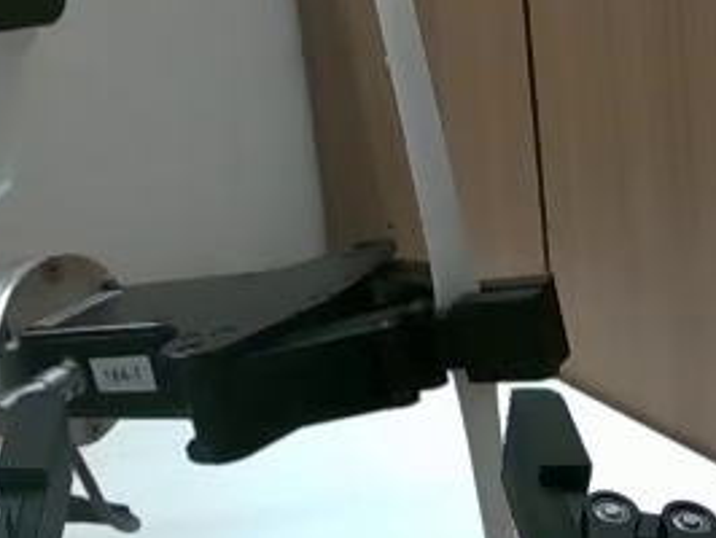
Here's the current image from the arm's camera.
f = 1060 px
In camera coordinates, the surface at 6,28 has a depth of 28.3 centimeters.
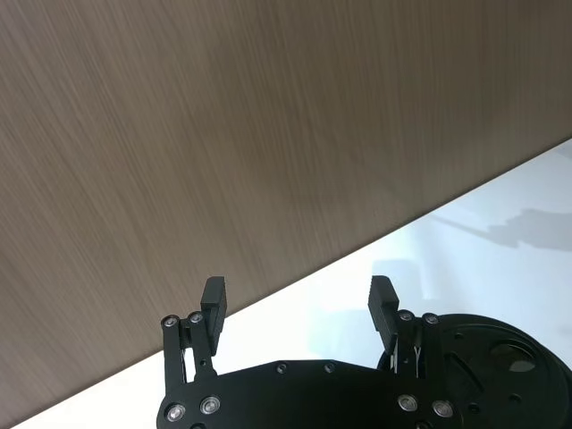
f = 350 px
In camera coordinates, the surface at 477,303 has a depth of 33.5 centimeters.
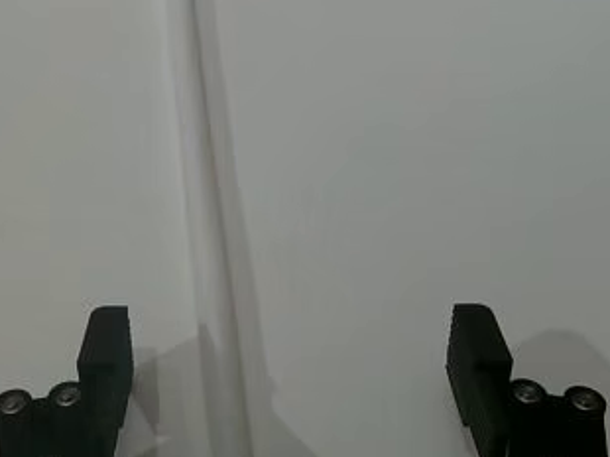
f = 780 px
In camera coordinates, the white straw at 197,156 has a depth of 21.8 centimeters.
